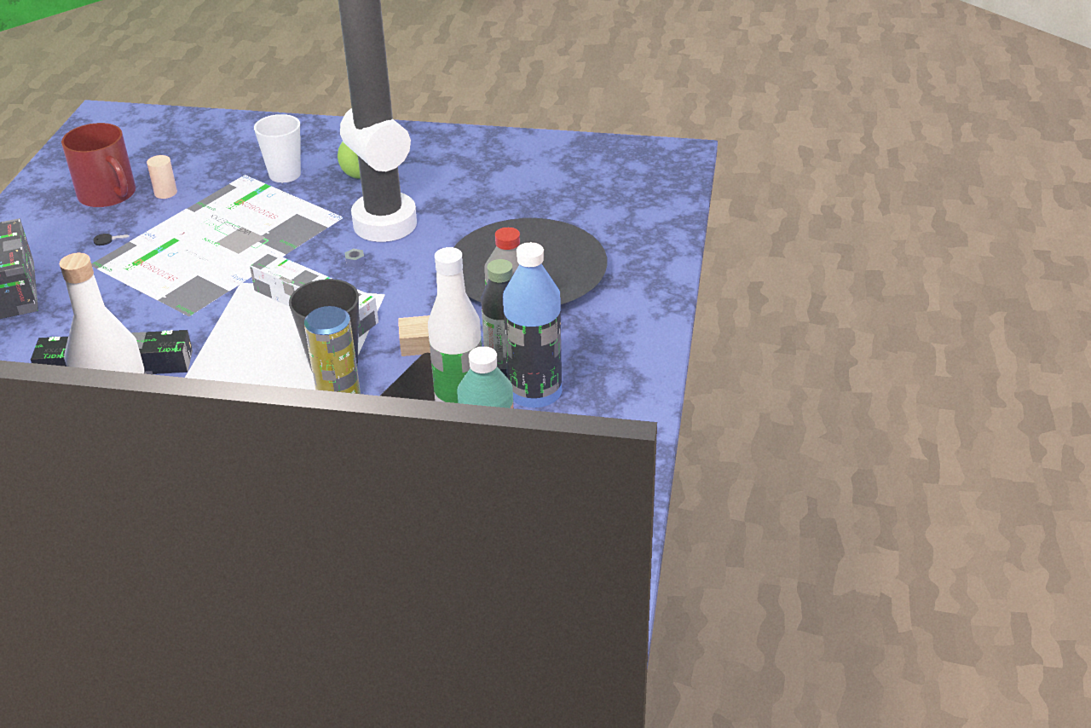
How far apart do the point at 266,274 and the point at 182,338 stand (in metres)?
0.156

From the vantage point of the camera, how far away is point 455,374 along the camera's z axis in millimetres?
1545

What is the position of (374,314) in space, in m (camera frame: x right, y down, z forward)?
(-0.224, -0.065, 1.751)

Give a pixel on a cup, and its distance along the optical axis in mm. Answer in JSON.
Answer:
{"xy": [280, 146], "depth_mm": 2000}

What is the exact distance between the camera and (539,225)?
75.19 inches

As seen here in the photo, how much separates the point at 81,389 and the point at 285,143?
41.45 inches

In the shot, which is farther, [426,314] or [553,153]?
[553,153]

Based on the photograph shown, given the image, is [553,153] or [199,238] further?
[553,153]

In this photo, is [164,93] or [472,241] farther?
[164,93]

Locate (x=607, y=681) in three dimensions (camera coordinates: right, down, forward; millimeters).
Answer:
(52, 266, 1122)

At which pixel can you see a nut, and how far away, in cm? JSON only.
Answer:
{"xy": [355, 257], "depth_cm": 186.1}

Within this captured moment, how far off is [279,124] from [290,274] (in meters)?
0.368

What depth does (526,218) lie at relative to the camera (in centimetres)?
191.8

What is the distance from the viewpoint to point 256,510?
106.0cm

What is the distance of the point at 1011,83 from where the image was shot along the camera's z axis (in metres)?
3.747

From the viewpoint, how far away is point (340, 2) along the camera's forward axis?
171.4 centimetres

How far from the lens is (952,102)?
366.7 cm

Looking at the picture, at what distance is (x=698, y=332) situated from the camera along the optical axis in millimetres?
2896

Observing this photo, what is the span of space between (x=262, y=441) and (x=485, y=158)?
115.3 centimetres
